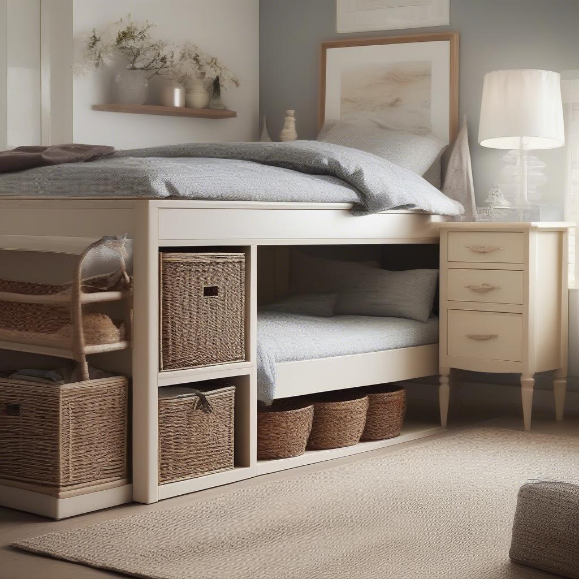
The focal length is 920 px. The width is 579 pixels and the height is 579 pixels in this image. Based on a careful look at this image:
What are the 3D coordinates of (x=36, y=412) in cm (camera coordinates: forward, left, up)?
(235, 65, -31)

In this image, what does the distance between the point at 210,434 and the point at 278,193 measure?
0.75 metres

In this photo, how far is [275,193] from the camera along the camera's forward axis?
278 centimetres

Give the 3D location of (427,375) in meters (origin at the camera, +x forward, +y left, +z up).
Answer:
(3.47, -0.52, -0.32)

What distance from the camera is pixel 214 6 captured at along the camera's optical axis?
4.68 meters

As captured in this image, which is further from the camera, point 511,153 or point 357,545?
point 511,153

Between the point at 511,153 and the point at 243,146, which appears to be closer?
the point at 243,146

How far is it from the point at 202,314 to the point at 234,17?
262 cm

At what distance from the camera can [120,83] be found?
14.1ft

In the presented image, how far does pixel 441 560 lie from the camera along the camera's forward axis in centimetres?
197

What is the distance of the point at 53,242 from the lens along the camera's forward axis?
2.48m

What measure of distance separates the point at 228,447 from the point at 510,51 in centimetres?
230

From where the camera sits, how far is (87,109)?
4242 millimetres

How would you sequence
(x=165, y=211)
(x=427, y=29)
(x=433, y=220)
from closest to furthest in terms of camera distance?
(x=165, y=211) → (x=433, y=220) → (x=427, y=29)

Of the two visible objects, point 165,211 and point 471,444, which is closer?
point 165,211

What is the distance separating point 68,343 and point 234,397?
58 cm

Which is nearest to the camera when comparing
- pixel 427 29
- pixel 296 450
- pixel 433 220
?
pixel 296 450

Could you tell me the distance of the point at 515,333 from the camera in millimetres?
3336

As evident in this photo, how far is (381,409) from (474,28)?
1894 mm

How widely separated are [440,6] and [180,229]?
2283 millimetres

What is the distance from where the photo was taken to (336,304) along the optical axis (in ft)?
12.1

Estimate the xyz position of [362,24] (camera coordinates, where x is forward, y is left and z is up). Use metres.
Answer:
(4.44, -0.35, 1.28)

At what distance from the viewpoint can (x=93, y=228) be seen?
2.53 meters
